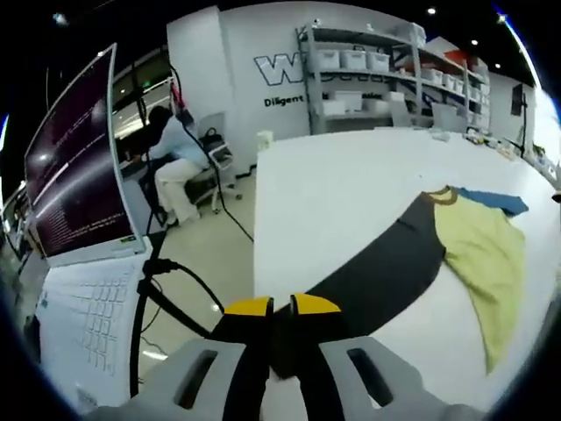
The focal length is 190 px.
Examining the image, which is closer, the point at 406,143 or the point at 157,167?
the point at 406,143

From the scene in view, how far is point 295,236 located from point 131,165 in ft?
7.458

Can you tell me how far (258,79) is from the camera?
1985mm

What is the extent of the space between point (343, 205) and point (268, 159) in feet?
1.336

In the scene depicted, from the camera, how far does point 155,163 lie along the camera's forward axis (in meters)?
1.420

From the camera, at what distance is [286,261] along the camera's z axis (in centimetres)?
29.2

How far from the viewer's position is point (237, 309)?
0.087 metres

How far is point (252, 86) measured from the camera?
2.030 m

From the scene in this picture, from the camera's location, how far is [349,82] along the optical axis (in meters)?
2.097

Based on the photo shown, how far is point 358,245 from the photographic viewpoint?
292mm

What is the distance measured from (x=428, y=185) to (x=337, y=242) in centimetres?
34.5

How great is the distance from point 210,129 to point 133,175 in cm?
95.2

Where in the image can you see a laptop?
(74, 210)

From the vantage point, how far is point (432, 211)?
31.1 cm

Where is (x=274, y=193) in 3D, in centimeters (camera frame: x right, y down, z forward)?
(-2.4, -4.3, 47.6)

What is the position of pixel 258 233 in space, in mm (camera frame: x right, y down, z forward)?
(-50, 46, 357)

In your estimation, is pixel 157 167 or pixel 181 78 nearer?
pixel 157 167
